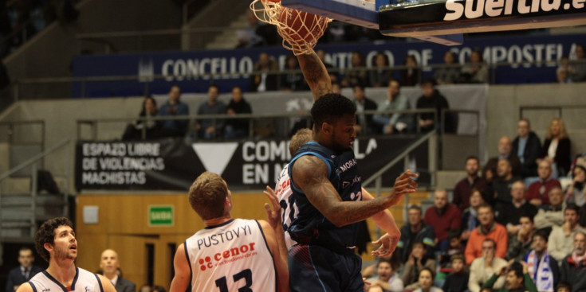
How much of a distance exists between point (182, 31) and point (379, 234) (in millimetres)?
7920

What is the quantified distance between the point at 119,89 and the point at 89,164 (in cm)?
326

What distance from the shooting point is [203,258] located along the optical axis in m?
5.91

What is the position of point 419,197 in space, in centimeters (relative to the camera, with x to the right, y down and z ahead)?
(192, 78, 1448)

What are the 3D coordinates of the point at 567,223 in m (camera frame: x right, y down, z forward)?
(3.39, 0.97, 11.84)

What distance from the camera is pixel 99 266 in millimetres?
16172

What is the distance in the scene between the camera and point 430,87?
1493cm

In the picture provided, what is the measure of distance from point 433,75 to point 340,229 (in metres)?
11.2

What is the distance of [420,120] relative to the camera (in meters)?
14.6

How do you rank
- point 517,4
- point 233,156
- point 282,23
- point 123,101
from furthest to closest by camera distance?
point 123,101 → point 233,156 → point 282,23 → point 517,4

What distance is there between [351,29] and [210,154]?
469 centimetres

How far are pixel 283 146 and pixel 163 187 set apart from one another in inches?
89.3

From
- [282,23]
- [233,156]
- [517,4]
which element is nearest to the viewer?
[517,4]

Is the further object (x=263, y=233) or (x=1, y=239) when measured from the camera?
(x=1, y=239)

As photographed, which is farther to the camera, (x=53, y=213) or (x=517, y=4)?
(x=53, y=213)

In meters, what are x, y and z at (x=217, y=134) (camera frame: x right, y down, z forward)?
(-1.27, -0.19, 16.02)

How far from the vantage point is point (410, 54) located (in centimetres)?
1733

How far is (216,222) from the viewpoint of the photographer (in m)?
5.99

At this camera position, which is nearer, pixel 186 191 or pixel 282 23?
pixel 282 23

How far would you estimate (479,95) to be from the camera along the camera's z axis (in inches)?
612

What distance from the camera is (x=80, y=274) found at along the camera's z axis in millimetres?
6848

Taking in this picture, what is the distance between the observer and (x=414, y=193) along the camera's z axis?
566 inches

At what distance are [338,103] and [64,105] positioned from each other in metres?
13.7
